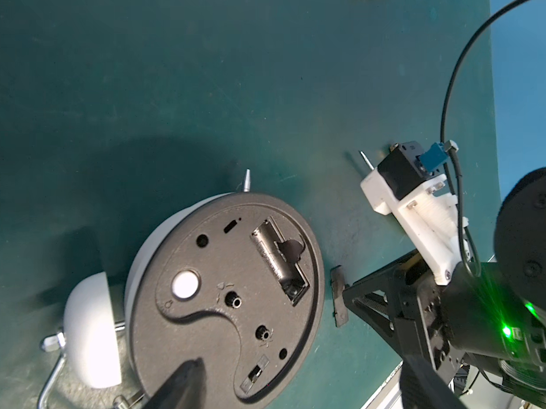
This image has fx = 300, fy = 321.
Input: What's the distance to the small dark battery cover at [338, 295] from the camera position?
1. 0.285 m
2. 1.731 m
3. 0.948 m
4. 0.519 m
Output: 1
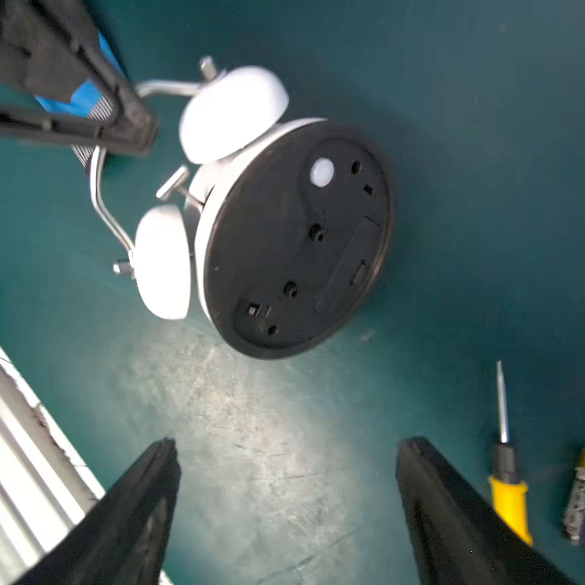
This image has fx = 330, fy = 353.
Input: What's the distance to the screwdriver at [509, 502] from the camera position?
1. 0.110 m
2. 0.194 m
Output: 2
